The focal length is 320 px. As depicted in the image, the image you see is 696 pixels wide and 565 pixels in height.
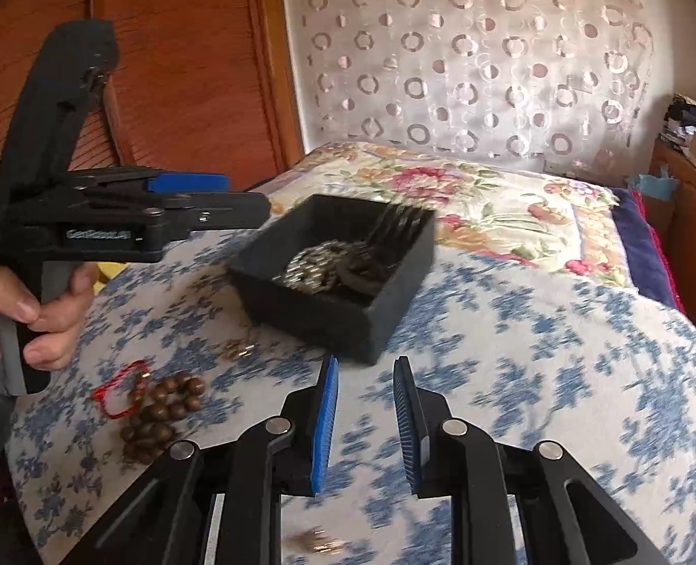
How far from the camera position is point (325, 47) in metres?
1.71

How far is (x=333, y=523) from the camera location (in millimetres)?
132

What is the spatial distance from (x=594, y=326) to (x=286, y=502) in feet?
0.84

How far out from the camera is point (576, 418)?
0.15 m

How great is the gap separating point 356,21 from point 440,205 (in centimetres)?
156.8

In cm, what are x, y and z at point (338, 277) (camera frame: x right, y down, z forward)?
(-0.8, -0.4, 26.2)

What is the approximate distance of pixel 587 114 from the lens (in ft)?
4.09

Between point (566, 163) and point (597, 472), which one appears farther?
point (566, 163)

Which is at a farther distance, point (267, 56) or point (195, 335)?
point (267, 56)

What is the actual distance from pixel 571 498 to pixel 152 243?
150mm

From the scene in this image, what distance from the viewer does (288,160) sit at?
1.41 m

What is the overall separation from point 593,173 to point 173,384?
215.3 cm

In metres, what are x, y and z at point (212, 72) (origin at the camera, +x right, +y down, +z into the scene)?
(-0.500, -0.756, 0.877)

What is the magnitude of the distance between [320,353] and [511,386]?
0.14m

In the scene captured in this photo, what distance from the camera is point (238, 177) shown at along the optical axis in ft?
3.83

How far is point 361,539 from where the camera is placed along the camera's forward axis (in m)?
0.12

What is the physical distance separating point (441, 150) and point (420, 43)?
738 millimetres

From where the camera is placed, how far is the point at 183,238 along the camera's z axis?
0.401 ft

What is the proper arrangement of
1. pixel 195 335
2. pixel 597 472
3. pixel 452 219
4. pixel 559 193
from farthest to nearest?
pixel 559 193 > pixel 452 219 > pixel 195 335 > pixel 597 472

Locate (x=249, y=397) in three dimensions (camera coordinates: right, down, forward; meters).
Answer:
(-0.069, 0.079, 0.201)

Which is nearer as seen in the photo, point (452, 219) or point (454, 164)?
point (452, 219)

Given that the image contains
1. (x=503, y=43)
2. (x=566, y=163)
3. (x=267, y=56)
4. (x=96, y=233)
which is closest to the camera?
(x=96, y=233)

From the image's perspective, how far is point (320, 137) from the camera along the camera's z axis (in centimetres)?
219.6
